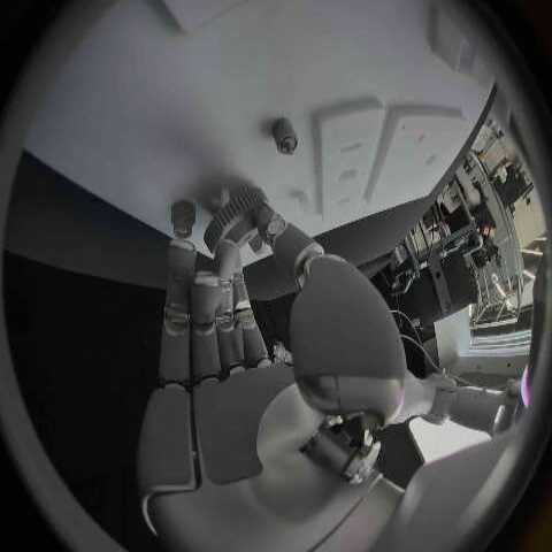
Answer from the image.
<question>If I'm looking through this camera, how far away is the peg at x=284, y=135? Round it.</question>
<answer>Approx. 3 inches.</answer>
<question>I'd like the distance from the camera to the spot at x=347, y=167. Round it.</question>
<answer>Approx. 5 inches.</answer>
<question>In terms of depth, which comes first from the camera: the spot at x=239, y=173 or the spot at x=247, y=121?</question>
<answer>The spot at x=247, y=121.</answer>
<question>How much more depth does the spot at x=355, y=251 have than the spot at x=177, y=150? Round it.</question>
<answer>Approx. 12 inches.</answer>
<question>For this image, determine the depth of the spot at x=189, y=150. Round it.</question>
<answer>Approx. 3 inches.</answer>
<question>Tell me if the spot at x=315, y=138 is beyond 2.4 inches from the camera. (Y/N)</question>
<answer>Y.</answer>
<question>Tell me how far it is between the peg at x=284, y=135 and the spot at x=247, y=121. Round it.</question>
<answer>Approx. 1 inch.</answer>
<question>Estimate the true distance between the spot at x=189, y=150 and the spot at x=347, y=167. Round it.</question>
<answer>Approx. 5 inches.</answer>
